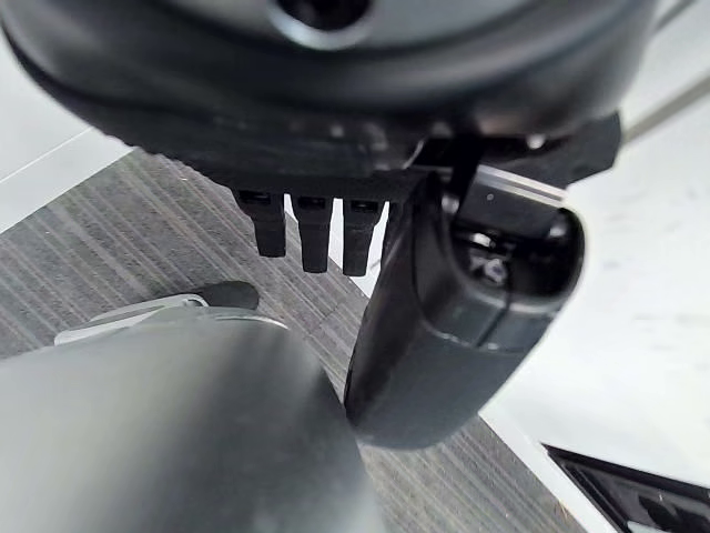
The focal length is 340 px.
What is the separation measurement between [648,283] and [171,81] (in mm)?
337

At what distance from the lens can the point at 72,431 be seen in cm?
6.8

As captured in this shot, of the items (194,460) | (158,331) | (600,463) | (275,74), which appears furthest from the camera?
(600,463)

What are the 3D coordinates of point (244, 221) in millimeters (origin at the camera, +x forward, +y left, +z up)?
(681, 252, 118)

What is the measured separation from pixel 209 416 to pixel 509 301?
0.068 m

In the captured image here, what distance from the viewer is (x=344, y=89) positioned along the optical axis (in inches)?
1.84

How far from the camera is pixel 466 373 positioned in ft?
0.209

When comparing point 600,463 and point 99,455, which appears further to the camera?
point 600,463

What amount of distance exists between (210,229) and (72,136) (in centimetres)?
24.6

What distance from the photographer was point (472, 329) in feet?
0.178

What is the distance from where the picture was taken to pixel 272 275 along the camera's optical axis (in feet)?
2.213

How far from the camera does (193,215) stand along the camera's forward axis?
658 millimetres

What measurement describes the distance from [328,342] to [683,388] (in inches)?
20.70

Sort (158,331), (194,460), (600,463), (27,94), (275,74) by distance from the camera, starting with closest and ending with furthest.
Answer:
1. (275,74)
2. (194,460)
3. (158,331)
4. (27,94)
5. (600,463)

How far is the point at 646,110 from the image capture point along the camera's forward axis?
0.186m

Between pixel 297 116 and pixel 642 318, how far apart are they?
14.22 inches

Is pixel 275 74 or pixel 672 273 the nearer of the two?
pixel 275 74

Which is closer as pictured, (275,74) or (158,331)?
(275,74)

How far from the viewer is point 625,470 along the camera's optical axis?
0.524m

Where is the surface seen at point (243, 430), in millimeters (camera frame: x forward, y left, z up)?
(74, 28, -33)

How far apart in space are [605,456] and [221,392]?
0.697 metres

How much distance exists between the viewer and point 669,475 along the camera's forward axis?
1.484ft

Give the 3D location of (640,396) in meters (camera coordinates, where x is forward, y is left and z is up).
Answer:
(0.383, -0.310, -0.134)
